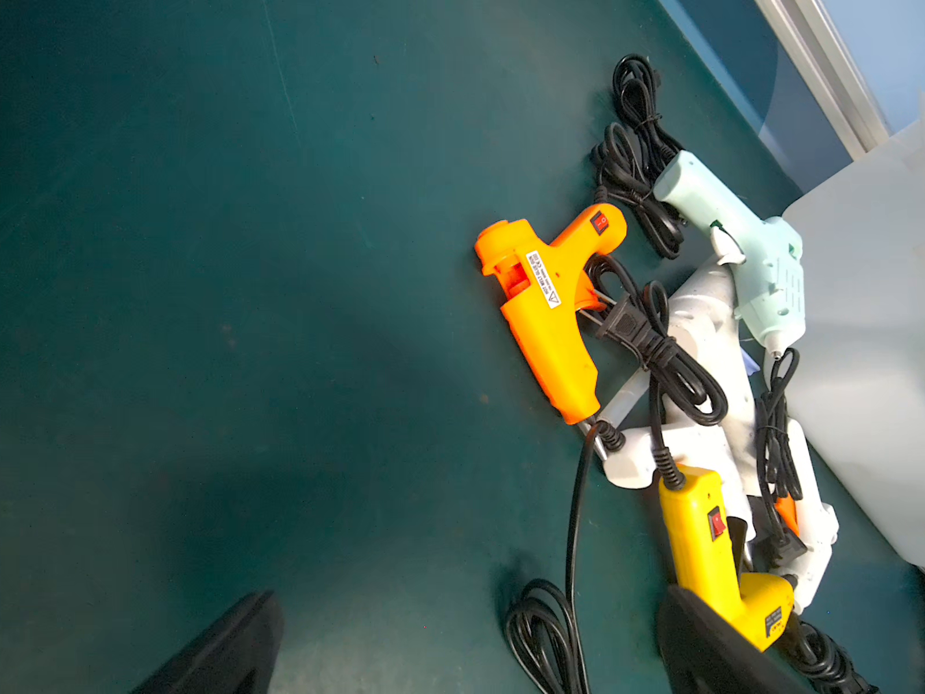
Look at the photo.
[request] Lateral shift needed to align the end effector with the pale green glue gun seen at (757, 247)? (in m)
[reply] Approximately 0.169 meters to the right.
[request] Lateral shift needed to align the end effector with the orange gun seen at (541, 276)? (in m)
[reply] Approximately 0.031 meters to the right.
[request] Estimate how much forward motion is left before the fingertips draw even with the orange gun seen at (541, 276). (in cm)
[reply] Approx. 11.8 centimeters.
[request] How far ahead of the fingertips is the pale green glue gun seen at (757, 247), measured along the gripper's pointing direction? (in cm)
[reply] 17.6 centimeters or so.
